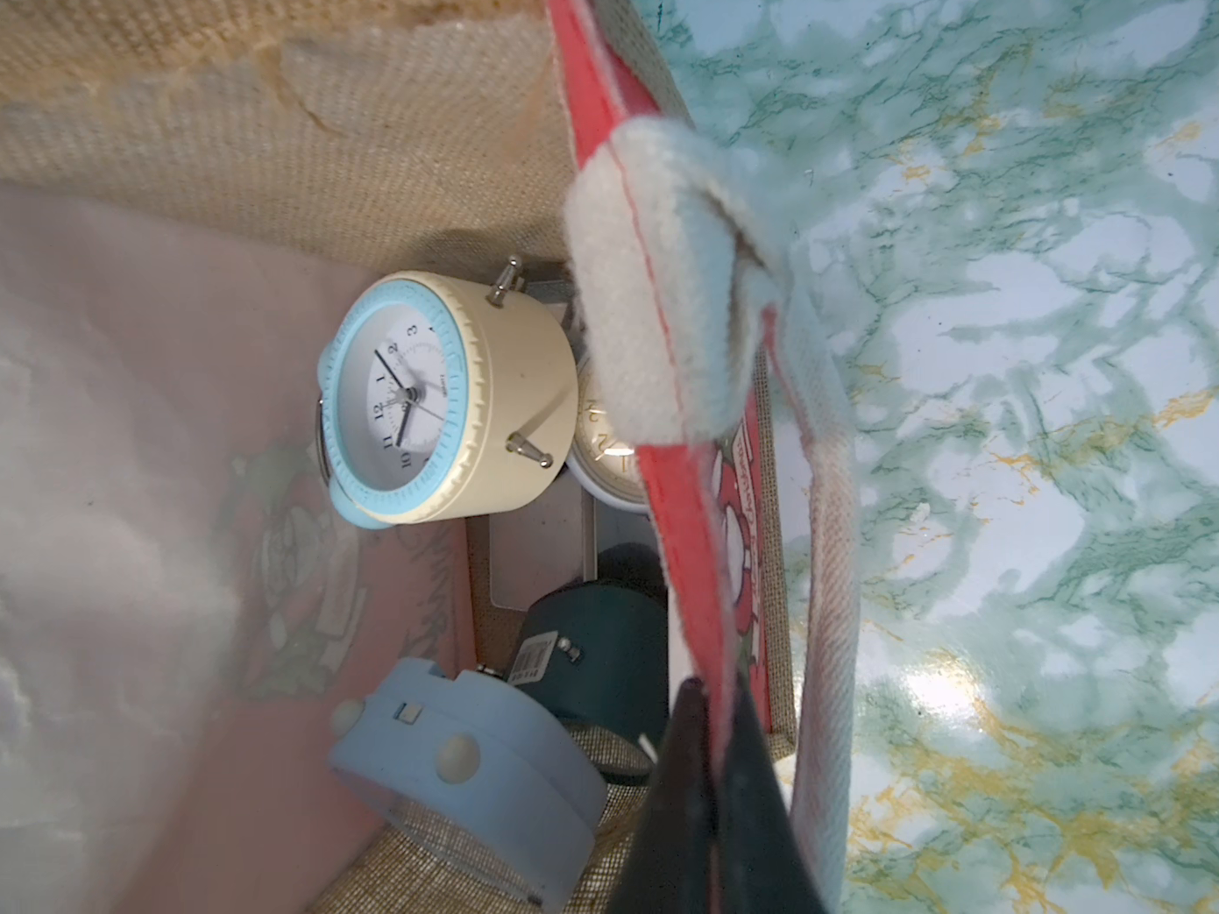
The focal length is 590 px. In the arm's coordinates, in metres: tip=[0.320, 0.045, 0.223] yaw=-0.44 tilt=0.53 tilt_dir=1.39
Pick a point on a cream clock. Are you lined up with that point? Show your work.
Cream clock: at (449, 390)
Where the gripper would land: (741, 508)
Offset right in the image ~ -0.087 m
Offset up in the image ~ 0.052 m
Image right, in the arm's axes = (cos(yaw), sin(yaw)) = (cos(-0.44), sin(-0.44)) = (0.905, -0.426)
Image up, in the arm's axes = (-sin(yaw), cos(yaw)) = (0.426, 0.905)
Move = offset right * image right + offset up * image up = -0.087 * (0.905, -0.426) + 0.052 * (0.426, 0.905) = (-0.057, 0.084) m
New position = tip + move = (0.320, 0.045) + (-0.057, 0.084) = (0.263, 0.129) m
Distance to move = sqrt((-0.057)**2 + 0.084**2) = 0.102 m
Lined up (within 0.02 m)? 0.102 >= 0.02, so no
